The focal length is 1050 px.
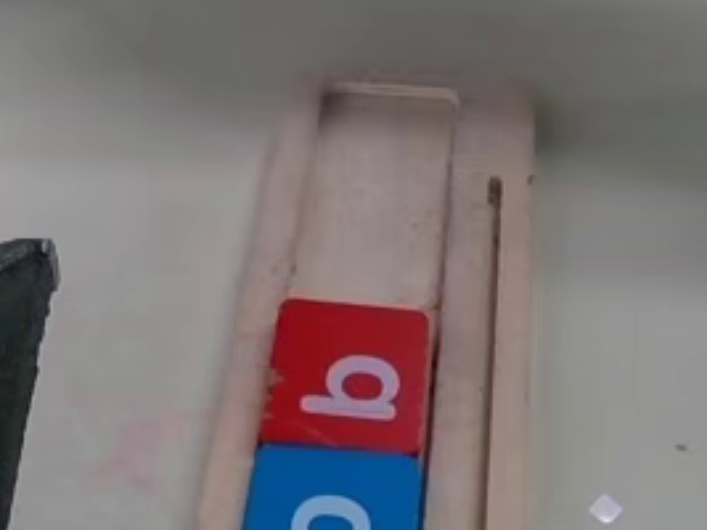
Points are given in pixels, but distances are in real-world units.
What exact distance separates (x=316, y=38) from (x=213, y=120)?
0.116 ft

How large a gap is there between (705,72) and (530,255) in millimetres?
71

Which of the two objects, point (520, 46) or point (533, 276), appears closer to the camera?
point (533, 276)

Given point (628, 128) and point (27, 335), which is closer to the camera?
point (27, 335)

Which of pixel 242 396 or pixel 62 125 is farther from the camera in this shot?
pixel 62 125

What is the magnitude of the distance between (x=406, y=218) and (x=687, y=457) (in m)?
0.074

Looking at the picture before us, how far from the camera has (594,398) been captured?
203 millimetres

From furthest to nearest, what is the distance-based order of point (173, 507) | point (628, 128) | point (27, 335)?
point (628, 128) > point (173, 507) > point (27, 335)

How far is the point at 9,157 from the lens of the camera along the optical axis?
0.767 feet

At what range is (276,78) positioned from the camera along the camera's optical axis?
0.247 m

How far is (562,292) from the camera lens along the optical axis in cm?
21.6

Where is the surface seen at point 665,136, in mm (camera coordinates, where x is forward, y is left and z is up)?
(237, -71, 29)

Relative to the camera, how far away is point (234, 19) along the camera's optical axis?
10.13 inches

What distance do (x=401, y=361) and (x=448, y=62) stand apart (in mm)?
83

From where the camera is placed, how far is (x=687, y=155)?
23.4 centimetres

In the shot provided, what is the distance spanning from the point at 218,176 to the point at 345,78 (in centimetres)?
4.0

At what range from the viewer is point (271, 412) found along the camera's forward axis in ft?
0.646

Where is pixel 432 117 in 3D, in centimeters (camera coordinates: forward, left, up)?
(23.9, -1.8, 3.4)

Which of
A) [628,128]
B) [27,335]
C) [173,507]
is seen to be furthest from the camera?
[628,128]

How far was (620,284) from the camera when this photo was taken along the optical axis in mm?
216

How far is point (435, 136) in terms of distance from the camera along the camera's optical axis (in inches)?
9.30

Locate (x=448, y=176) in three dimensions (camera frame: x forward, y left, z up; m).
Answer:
(0.230, -0.021, 0.020)

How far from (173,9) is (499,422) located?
0.134 m
